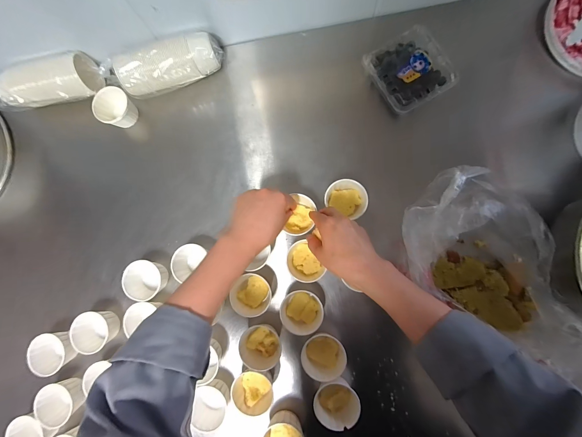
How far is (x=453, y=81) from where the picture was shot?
0.409 metres

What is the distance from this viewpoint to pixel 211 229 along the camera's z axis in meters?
0.454

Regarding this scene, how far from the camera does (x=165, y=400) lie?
0.224m

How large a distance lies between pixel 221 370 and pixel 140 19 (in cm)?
59.5

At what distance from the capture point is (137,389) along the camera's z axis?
0.705 feet

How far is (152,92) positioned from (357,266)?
1.511ft

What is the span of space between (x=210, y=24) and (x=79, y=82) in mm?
255

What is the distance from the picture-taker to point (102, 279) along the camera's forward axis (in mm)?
468

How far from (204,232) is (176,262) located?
7.0 centimetres

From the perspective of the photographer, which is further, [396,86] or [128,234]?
[128,234]

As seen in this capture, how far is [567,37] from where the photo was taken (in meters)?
0.419

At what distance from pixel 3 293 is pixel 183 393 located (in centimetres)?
51.7

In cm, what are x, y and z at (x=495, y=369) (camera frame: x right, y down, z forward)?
(18.0, 13.3, 21.8)

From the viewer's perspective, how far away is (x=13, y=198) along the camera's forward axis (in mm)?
521

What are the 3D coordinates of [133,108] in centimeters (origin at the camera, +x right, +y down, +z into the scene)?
(-29.5, -20.7, 46.8)

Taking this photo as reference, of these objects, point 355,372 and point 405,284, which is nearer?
point 405,284

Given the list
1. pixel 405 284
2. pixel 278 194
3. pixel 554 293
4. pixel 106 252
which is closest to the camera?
pixel 405 284

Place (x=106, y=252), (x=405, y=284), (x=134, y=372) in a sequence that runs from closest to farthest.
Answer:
(x=134, y=372), (x=405, y=284), (x=106, y=252)

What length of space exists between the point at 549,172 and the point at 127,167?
814 millimetres

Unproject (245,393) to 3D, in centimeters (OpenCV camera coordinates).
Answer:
(-7.4, 28.4, 40.3)

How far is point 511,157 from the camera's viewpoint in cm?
54.3

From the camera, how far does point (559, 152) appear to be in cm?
44.8

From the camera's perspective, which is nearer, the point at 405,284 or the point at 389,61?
the point at 405,284
